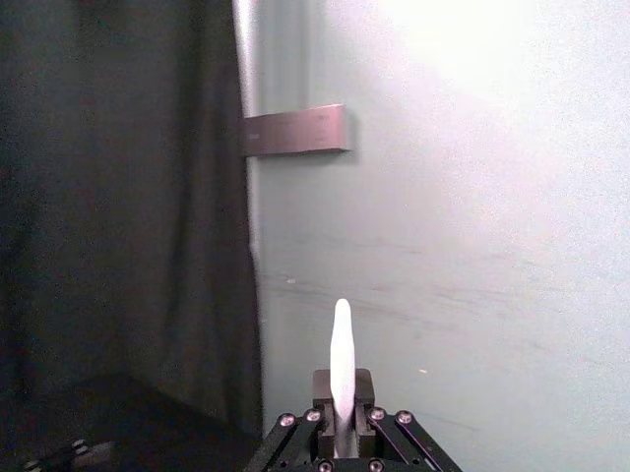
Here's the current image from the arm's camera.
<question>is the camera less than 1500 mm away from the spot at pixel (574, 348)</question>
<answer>Yes</answer>
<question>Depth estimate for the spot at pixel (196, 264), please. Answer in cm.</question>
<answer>90.5 cm</answer>
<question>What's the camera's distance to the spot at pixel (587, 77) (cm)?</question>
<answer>57.4 cm</answer>
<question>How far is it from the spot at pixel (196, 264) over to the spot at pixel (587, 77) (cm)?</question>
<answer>81.7 cm</answer>
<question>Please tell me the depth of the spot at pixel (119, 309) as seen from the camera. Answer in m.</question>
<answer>0.830 m</answer>
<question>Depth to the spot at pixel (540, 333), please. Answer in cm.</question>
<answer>64.7 cm</answer>
